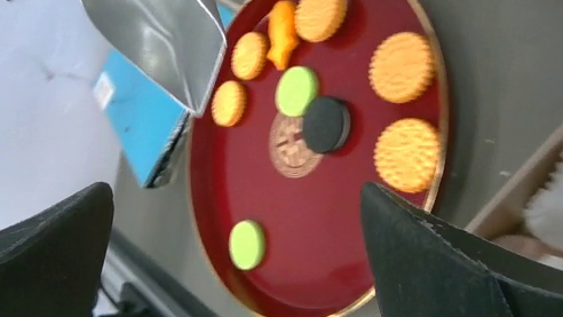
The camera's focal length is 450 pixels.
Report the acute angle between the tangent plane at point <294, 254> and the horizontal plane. Roughly 1°.
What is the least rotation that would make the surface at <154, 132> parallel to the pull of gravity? Roughly 82°.
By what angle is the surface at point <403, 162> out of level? Roughly 2°.
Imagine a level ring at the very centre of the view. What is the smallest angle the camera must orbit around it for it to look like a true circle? Roughly 50°.
